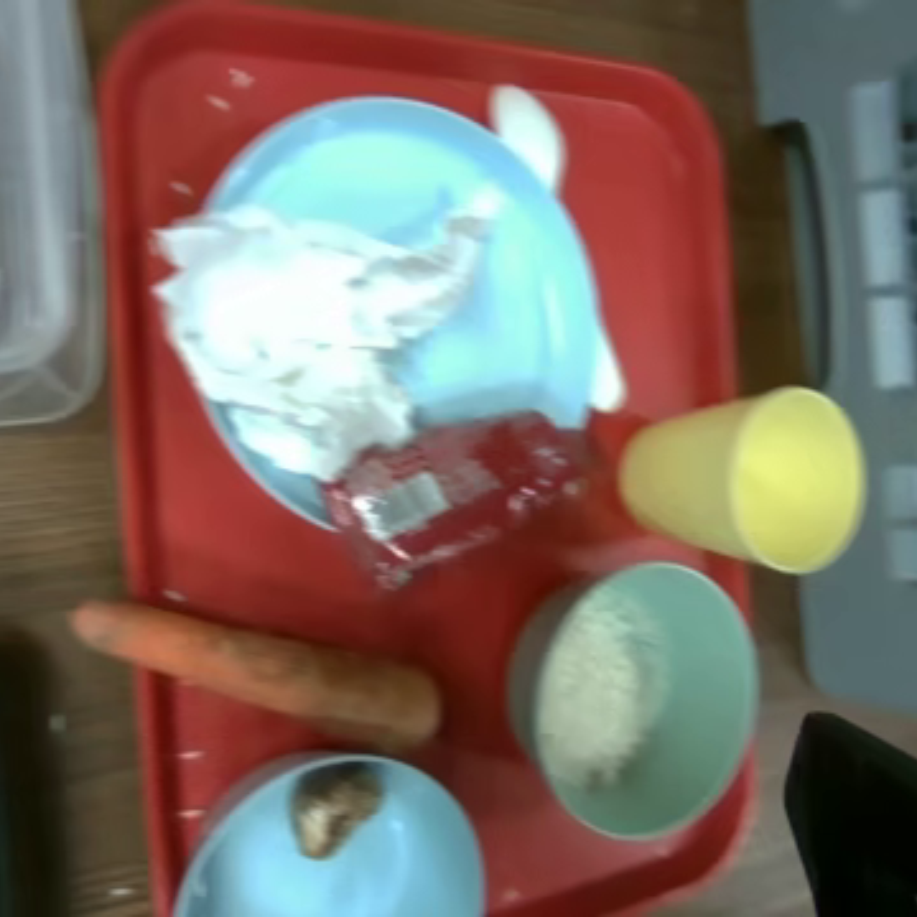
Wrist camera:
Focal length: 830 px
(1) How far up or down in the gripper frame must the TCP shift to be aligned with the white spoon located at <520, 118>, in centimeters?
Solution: up: 4.7 centimeters
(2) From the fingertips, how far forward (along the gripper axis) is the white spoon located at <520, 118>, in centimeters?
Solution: 33.5 centimeters
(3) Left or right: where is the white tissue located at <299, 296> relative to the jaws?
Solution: left
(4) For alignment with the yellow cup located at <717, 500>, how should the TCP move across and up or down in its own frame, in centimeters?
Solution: right: 13.1 centimeters, then down: 8.9 centimeters
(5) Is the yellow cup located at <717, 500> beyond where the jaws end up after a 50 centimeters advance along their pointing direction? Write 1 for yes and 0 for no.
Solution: 0
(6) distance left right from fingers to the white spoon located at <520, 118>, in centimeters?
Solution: right: 5.8 centimeters
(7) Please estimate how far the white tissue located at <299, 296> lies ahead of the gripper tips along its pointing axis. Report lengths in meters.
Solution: 0.226 meters
